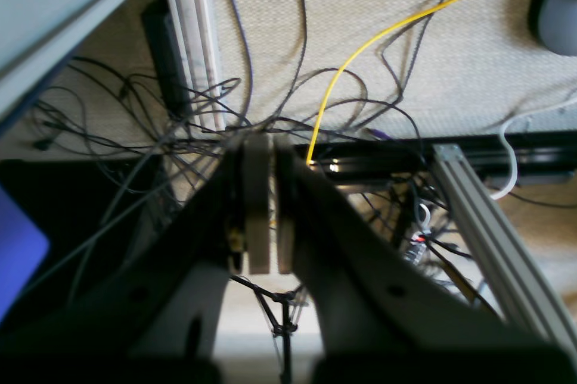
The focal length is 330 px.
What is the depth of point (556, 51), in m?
0.582
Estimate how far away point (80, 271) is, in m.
0.584
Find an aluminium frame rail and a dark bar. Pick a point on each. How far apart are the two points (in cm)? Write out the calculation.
Aluminium frame rail: at (488, 240), depth ~ 59.9 cm
Dark bar: at (482, 150), depth ~ 73.0 cm
Difference in the image plane ~ 19.0 cm
Depth difference = 73.0 - 59.9 = 13.1 cm
Straight-line distance = sqrt(difference in the image plane**2 + depth difference**2) = sqrt(19.0**2 + 13.1**2) = 23.1 cm
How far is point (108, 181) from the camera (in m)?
0.724
